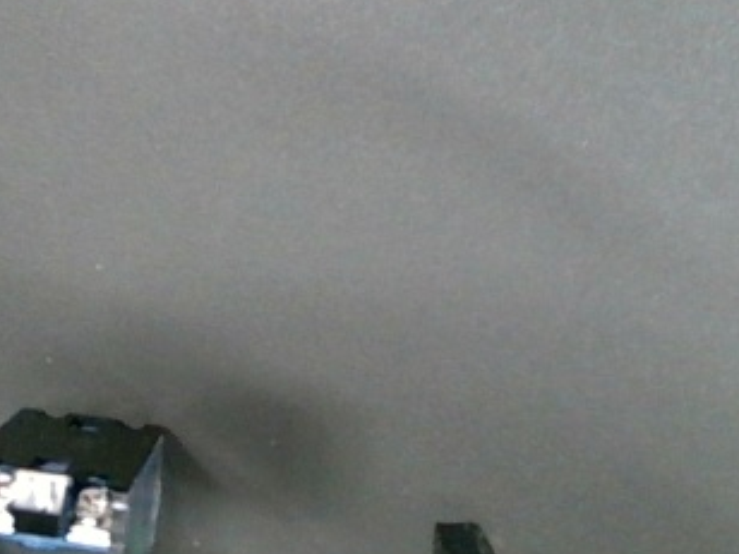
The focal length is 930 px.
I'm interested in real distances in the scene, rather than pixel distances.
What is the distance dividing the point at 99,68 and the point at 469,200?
0.072 metres

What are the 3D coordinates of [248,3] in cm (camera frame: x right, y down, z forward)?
(-2.2, -4.9, 16.3)

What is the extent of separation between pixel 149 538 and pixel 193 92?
8.6 cm

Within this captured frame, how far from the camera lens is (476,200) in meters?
0.174

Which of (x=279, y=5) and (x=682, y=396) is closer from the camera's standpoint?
(x=279, y=5)

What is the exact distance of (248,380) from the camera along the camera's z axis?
0.182m

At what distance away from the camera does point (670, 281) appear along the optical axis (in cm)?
17.9

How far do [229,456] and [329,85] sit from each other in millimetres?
76

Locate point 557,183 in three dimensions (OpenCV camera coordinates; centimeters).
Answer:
(3.4, -1.7, 17.3)

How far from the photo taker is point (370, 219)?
0.174 metres

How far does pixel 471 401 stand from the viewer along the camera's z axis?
0.603ft

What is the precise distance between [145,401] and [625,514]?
97mm

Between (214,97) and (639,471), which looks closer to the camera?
(214,97)

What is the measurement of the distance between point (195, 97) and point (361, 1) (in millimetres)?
34

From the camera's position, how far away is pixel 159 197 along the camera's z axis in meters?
0.172

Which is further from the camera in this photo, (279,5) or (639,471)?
(639,471)

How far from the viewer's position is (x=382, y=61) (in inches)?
6.56

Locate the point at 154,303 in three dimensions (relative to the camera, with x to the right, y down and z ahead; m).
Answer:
(-0.042, 0.005, 0.177)

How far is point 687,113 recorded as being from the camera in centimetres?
17.0

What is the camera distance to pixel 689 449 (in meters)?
0.187
